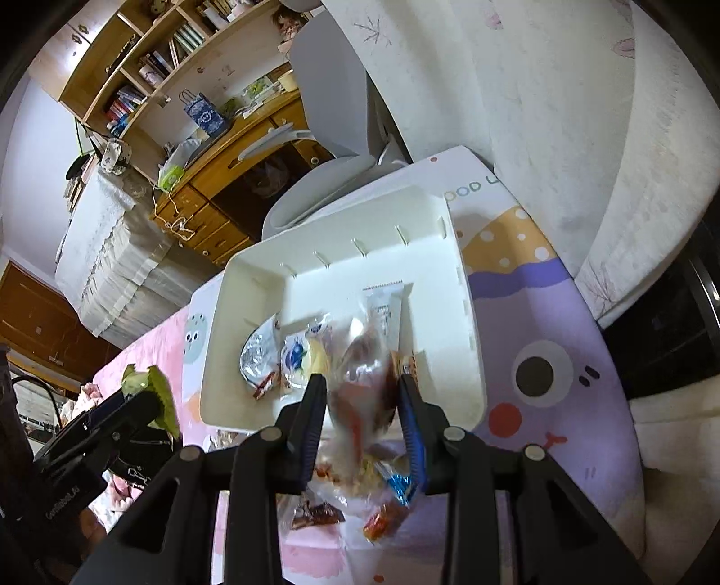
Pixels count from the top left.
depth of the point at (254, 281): 41.4 cm
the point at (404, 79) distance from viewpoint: 29.9 cm
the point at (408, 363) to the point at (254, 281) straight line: 27.4 cm
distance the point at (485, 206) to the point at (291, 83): 96.1 cm
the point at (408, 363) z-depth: 28.1 cm
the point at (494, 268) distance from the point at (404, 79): 30.9 cm
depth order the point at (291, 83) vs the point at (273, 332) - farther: the point at (291, 83)
